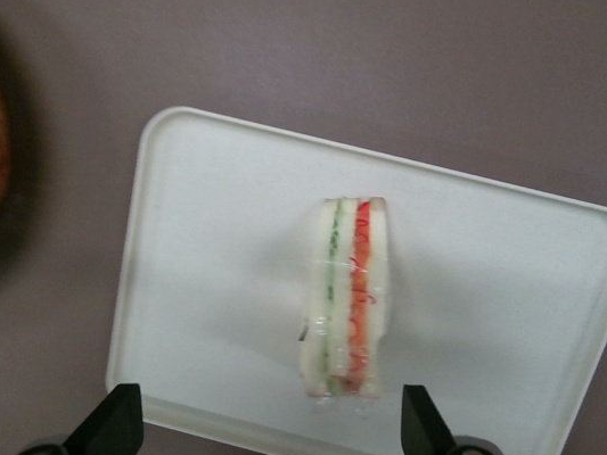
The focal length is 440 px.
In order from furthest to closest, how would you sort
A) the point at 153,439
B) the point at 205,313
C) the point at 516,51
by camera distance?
the point at 153,439 → the point at 205,313 → the point at 516,51

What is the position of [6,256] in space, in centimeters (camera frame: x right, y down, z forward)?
(-25.1, 2.5, 37.3)

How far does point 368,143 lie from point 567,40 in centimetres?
15.2

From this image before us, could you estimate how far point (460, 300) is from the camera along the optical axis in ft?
1.12

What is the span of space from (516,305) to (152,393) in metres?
0.31

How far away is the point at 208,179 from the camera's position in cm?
34.7

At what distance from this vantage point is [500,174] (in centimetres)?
32.6

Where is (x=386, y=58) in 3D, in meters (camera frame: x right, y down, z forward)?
(0.060, -0.121, 0.323)

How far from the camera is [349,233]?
1.000 feet

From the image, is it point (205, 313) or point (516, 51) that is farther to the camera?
point (205, 313)

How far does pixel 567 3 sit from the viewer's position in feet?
1.00

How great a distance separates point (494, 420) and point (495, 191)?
0.19 m

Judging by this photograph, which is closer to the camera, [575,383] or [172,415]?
[575,383]

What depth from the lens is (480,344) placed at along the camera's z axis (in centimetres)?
34.5

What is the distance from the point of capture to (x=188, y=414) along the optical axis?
1.244 feet

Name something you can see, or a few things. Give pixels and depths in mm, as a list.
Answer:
- sandwich (347, 300): 278 mm

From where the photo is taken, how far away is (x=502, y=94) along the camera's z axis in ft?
1.04

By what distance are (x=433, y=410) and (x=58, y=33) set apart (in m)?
0.37
